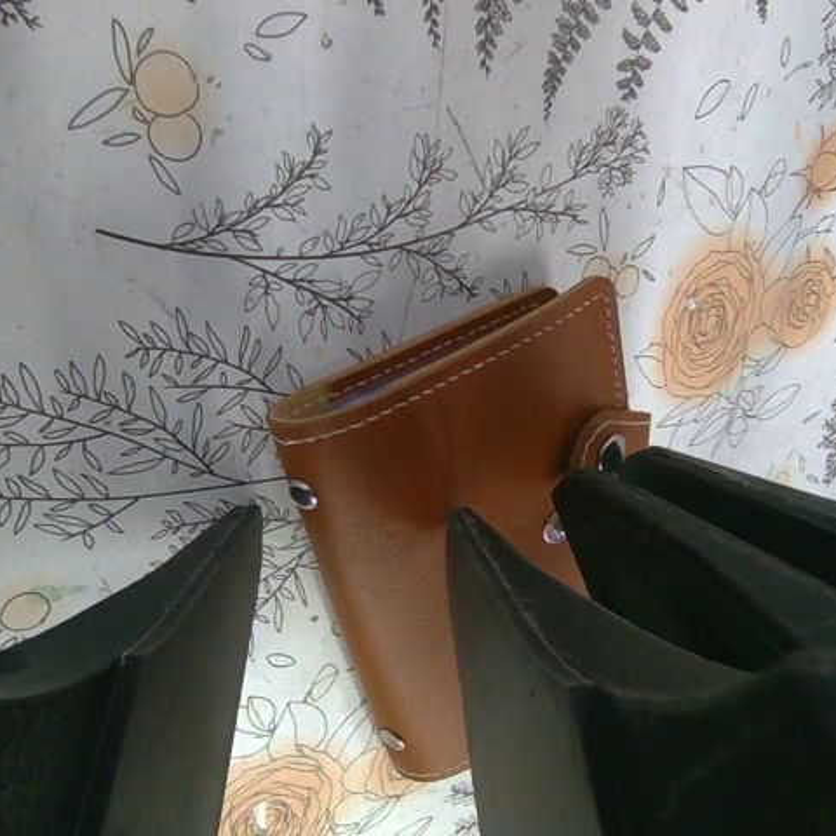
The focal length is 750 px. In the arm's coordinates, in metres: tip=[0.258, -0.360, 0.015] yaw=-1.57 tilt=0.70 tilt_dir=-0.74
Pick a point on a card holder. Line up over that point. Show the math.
Card holder: at (450, 425)
Spot straight below the gripper: (353, 520)
Gap right in the picture: about 0.017 m
Gap up in the picture: about 0.020 m
Picture right, in the arm's axes = (cos(yaw), sin(yaw)) = (cos(-1.57), sin(-1.57)) = (0.001, -1.000)
Picture up, in the arm's axes = (-sin(yaw), cos(yaw)) = (1.000, 0.001)
Move = gap right * picture right + gap up * picture up = 0.017 * (0.001, -1.000) + 0.020 * (1.000, 0.001) = (0.020, -0.017) m
Target = tip + move = (0.258, -0.360) + (0.020, -0.017) = (0.278, -0.377) m
Length of the move = sqrt(0.020^2 + (-0.017)^2) = 0.026 m
Lined up to begin with (within 0.02 m)? 0.026 >= 0.02, so no
